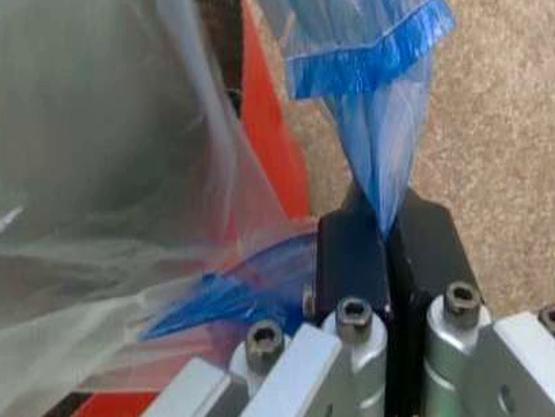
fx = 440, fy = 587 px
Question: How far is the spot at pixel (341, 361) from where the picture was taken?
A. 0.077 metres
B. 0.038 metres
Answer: A

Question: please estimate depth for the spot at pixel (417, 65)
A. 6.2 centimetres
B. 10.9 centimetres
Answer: B

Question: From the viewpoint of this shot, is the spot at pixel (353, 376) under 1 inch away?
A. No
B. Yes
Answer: A

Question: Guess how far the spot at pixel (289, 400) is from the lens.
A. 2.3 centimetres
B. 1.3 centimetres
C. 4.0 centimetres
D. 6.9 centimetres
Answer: D

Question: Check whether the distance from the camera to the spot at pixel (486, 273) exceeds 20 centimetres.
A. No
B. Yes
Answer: B

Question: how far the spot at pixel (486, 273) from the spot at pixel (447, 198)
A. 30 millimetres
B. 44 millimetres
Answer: B

